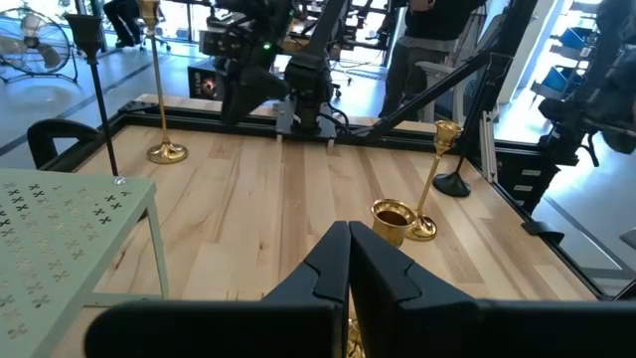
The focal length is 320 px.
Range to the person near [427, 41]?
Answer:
200.6 centimetres.
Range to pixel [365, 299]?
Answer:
8.0 centimetres.
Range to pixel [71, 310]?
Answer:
16.9 centimetres.
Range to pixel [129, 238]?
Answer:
40.5 centimetres.
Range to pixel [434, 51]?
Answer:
204.4 centimetres.
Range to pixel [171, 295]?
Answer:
34.1 centimetres.
